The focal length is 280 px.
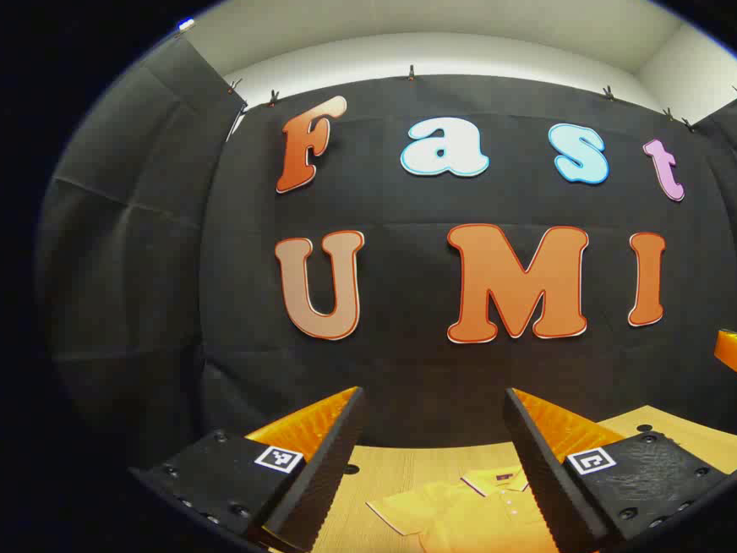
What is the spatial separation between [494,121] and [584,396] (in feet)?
3.273

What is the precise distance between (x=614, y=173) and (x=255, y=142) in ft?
4.041

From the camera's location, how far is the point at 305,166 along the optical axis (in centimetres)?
74.6

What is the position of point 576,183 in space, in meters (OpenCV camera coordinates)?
(0.573, -0.317, 0.558)

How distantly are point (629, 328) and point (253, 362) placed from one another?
1.151 meters

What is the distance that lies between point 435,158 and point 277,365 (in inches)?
31.49

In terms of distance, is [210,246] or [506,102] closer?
[506,102]

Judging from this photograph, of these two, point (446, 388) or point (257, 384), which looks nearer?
point (446, 388)

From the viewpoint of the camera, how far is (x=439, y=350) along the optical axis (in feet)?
2.082

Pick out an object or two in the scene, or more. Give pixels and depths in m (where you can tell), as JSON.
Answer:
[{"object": "yellow shirt", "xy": [479, 516]}, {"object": "wooden table", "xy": [386, 473], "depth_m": 0.509}]

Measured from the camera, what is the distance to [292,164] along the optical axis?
75.8 cm

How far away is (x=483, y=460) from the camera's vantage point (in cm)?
50.9

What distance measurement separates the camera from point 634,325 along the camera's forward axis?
1.631 ft

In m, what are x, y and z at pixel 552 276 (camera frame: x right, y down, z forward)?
(0.454, -0.002, 0.561)

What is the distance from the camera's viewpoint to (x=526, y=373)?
0.576 m

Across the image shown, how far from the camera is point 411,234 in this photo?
65.9 cm

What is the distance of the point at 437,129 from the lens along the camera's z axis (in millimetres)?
662
